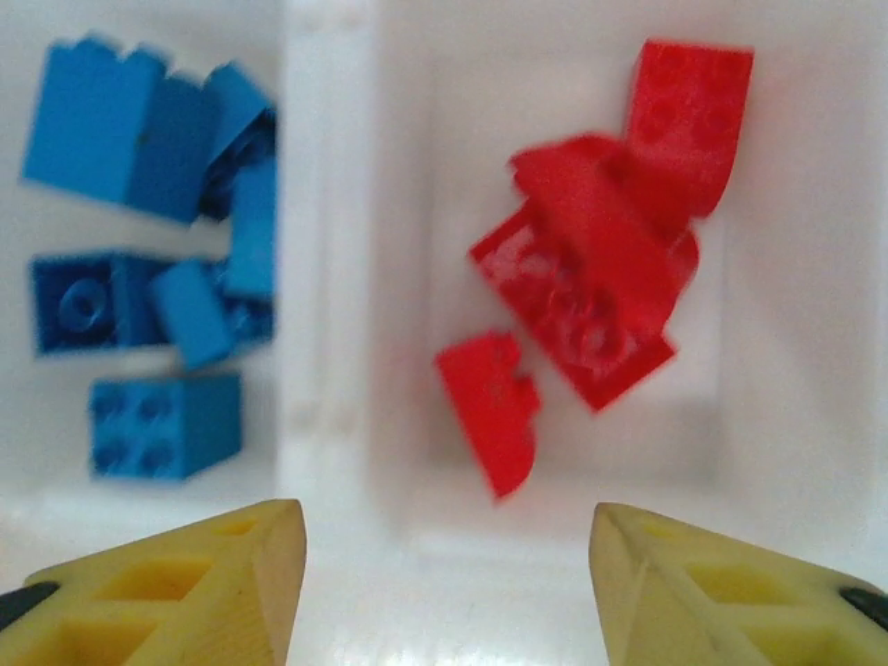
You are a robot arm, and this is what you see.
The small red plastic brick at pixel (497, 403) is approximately 24mm in width.
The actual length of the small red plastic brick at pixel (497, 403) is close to 42mm.
